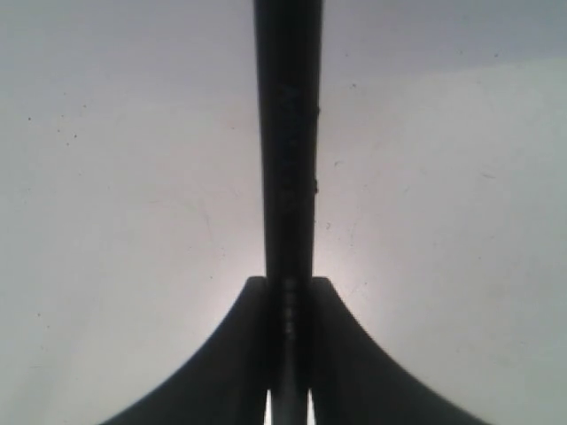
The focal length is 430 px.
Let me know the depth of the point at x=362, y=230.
6.7 inches
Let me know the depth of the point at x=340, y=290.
7.8 inches
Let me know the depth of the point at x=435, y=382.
9.2 inches
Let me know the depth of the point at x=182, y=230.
7.7 inches
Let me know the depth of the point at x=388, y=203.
6.2 inches
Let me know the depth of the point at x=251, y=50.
5.1 inches
